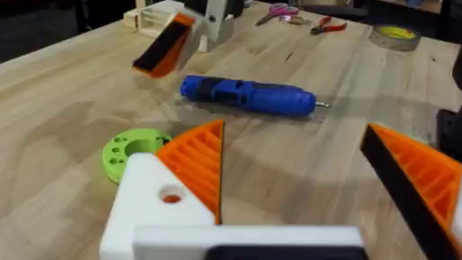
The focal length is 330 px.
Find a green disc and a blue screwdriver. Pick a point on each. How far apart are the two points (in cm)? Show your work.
Green disc: at (145, 139), depth: about 40.6 cm
Blue screwdriver: at (284, 100), depth: about 47.4 cm
Offset across the image: about 19.4 cm
Depth offset = 47.4 - 40.6 = 6.8 cm
Total distance = sqrt(offset across the image^2 + depth offset^2) = sqrt(19.4^2 + 6.8^2) = 20.6 cm
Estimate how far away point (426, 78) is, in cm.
63.7
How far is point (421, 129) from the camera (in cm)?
49.6
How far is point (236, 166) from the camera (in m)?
0.40
